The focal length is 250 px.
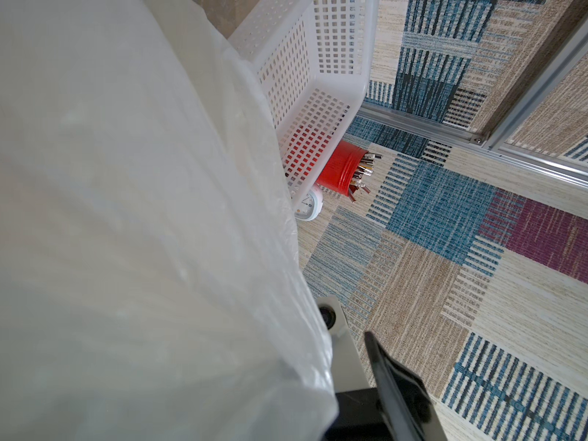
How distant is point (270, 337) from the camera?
90mm

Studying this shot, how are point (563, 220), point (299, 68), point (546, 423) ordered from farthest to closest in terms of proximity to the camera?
point (563, 220) > point (546, 423) > point (299, 68)

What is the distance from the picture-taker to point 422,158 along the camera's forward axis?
2.353ft

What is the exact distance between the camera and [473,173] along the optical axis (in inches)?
26.44

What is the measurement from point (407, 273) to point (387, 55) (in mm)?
510

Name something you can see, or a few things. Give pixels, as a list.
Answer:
- bag (93, 229)

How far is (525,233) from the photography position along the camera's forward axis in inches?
23.92

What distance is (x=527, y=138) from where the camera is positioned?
1.972ft

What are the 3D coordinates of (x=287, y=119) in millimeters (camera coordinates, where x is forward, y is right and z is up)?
(476, -14, 184)

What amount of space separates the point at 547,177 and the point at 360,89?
0.525 metres

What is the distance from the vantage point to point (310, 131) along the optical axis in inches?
18.76

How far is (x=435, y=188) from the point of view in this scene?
2.254 ft

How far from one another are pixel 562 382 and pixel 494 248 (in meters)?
0.261

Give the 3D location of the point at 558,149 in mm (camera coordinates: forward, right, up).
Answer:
(582, 594, 152)

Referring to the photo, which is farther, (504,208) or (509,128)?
(504,208)

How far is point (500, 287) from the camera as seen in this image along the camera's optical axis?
592mm

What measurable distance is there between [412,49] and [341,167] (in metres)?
0.323
